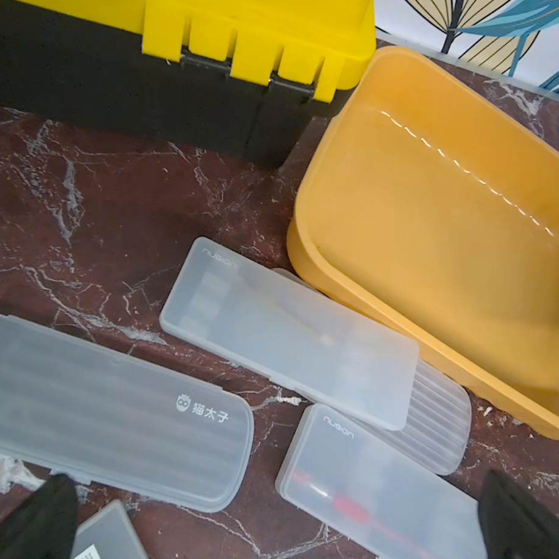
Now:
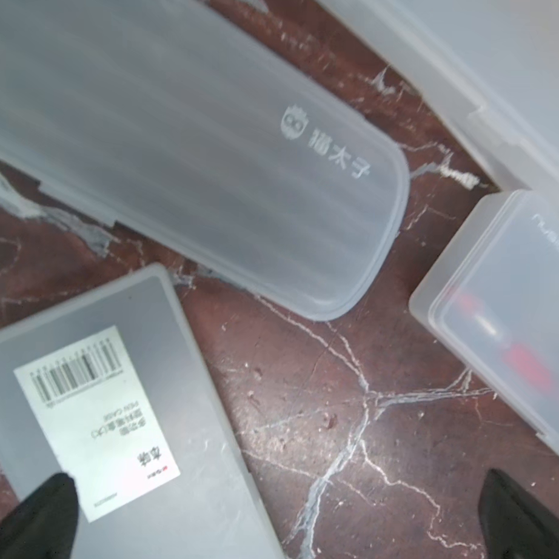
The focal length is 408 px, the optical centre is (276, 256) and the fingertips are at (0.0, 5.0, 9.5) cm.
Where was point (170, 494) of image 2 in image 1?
out of view
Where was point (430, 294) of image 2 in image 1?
[281, 477]
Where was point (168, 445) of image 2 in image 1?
out of view
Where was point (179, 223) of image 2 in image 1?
[126, 472]
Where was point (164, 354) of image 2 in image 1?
[123, 558]
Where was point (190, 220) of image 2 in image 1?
[132, 469]
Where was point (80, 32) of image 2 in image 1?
[70, 385]
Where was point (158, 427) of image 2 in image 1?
out of view
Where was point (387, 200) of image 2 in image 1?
[244, 427]
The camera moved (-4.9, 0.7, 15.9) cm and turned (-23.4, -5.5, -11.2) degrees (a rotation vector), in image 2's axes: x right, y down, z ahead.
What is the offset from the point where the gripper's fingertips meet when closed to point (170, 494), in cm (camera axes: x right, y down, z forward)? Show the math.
In image 1: out of view, so can't triangulate
Estimated depth: about 15.0 cm
Right of the camera: about -3.9 cm
Down from the camera: about 8.2 cm
From the fingertips = (right, down, depth) - fingertips = (-3.9, 8.2, 15.0) - (0.0, 5.0, 9.5) = (-3.9, 3.2, 5.5) cm
Would the fingertips close on that exact spot? no
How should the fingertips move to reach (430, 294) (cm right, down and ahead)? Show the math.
In image 1: (281, 477)
Lens distortion: small
With the camera's turn undone = (281, 477) rotated by (23.4, 5.5, 11.2) degrees = (295, 294)
Disparity in x = 295 - 430 = -135 px
Pixels from centre = 295 - 276 = 19 px
Depth = (focal length * move right - pixels from centre * move ahead) / disparity = (408 * (-4.9) - 19 * 15.9) / (-135) = (-1999.2 - 302.1) / (-135) = -2301.3 / (-135) = 17.0 cm
Right of the camera = (x - centre x) * depth / focal length = (430 - 276) * 17.0 / 408 = 6.4 cm
Down from the camera = (y - centre y) * depth / focal length = (294 - 256) * 17.0 / 408 = 1.6 cm
From the fingertips = (right, down, depth) - fingertips = (6.4, 1.6, 17.0) - (0.0, 5.0, 9.5) = (6.4, -3.4, 7.5) cm
Would the fingertips close on that exact spot? no
